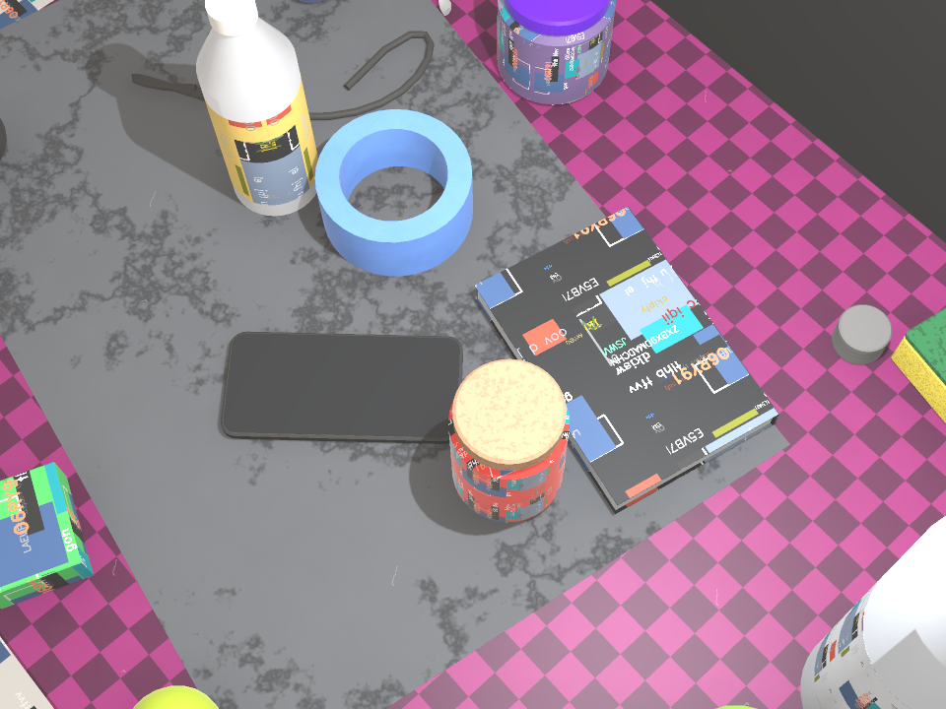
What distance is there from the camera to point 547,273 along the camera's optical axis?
36.59 inches

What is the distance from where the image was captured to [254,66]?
2.744 ft

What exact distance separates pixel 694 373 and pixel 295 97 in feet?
1.05

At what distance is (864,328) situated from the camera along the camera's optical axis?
0.90 meters

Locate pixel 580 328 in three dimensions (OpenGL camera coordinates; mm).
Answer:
(73, 18, -911)

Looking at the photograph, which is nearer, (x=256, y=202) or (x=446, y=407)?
(x=446, y=407)

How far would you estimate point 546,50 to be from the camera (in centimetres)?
94.8

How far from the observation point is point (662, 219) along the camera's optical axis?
96.9 centimetres

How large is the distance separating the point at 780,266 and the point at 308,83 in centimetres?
38.1

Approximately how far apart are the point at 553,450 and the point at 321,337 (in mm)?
212

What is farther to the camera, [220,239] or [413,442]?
[220,239]

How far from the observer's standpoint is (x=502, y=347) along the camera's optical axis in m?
0.93

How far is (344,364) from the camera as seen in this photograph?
2.997 ft

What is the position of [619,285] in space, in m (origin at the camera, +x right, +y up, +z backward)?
(0.101, 0.048, -0.925)

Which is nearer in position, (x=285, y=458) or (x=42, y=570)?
(x=42, y=570)

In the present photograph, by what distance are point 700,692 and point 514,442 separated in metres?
0.20

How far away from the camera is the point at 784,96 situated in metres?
1.33
